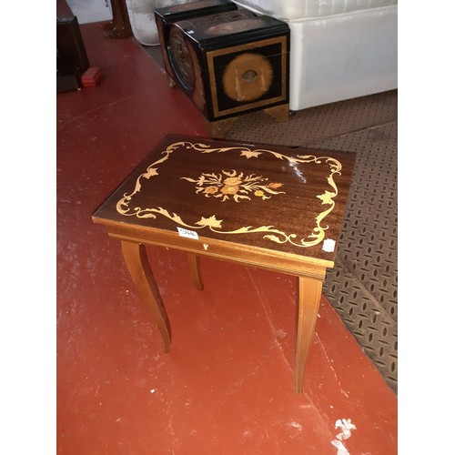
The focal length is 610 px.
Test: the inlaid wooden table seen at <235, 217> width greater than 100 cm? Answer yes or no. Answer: no
